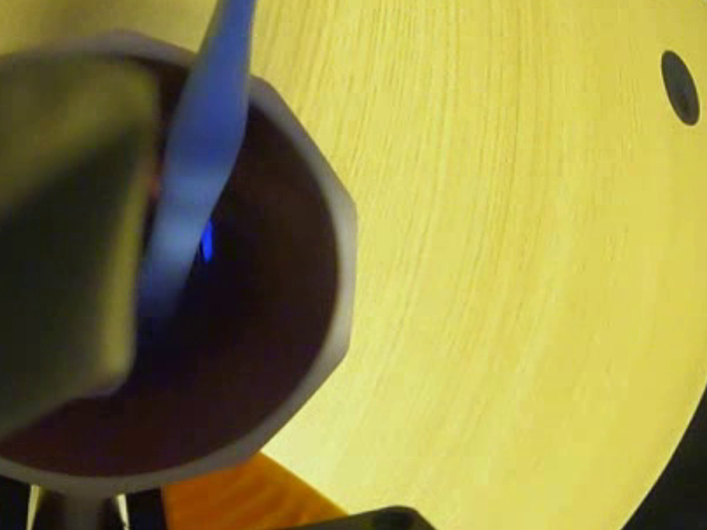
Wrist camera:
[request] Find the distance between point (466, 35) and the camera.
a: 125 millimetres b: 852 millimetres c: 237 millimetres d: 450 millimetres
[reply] c: 237 millimetres
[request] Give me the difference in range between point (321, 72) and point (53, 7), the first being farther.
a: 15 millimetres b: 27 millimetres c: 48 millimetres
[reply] c: 48 millimetres
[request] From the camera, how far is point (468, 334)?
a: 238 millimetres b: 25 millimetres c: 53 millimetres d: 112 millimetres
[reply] a: 238 millimetres
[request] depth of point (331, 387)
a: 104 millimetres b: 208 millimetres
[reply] b: 208 millimetres
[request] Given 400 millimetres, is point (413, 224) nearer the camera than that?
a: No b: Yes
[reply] b: Yes
